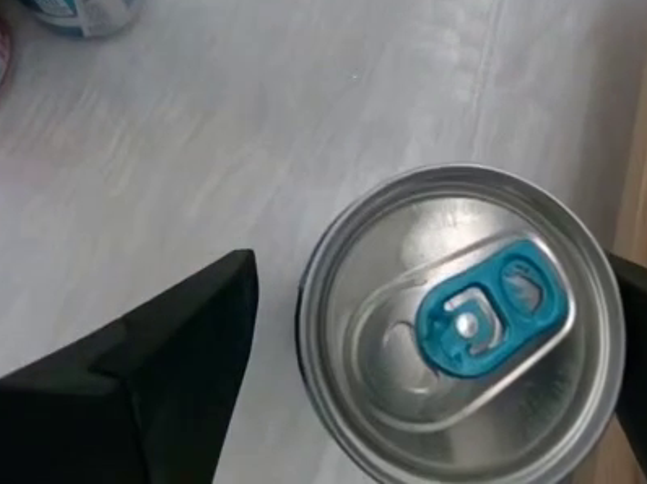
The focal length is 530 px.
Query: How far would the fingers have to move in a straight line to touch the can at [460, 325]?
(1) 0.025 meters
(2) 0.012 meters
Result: 1
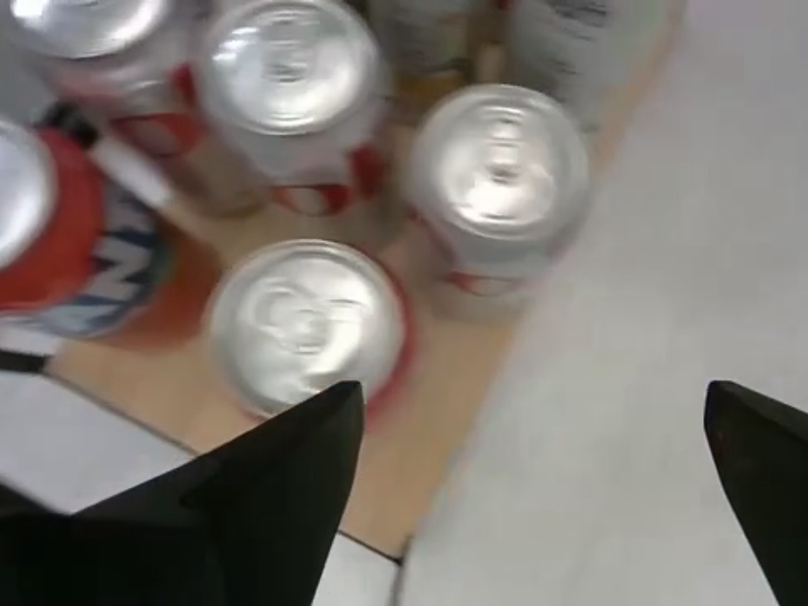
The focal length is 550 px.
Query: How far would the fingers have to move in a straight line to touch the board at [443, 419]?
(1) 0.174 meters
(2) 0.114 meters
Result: 1
